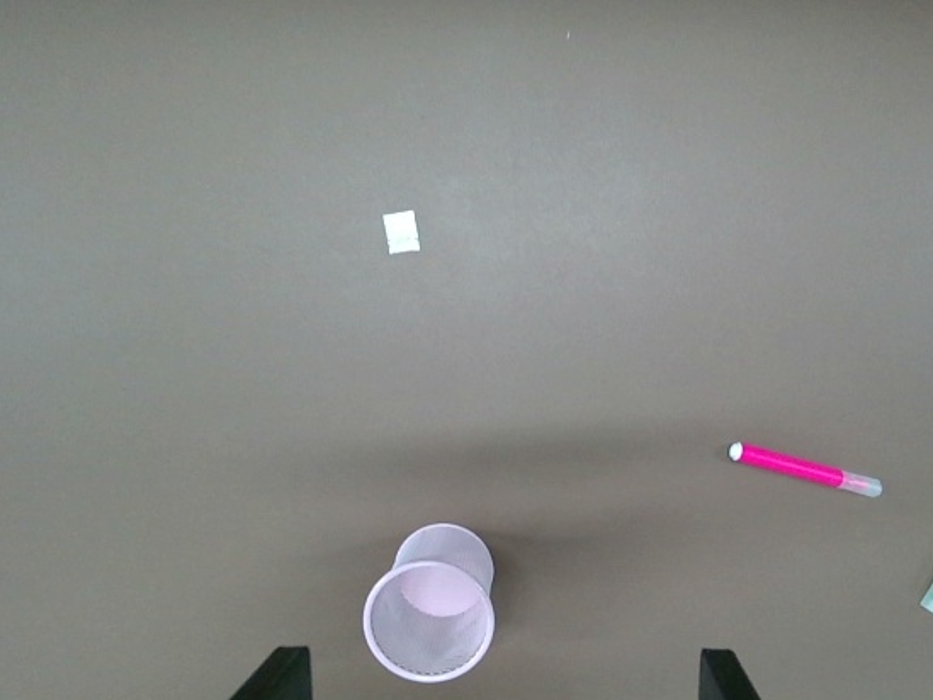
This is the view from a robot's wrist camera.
Operator: Should I advise someone starting from the pink marker at (806, 468) to search to the left in the image for the small white scrap at (401, 233)?
Options: yes | no
Robot: yes
Operator: If I crop a thin strip at a time from the right side, which of the pink marker at (806, 468) or the small white scrap at (401, 233) stays in the picture longer?
Options: the pink marker | the small white scrap
Robot: the small white scrap
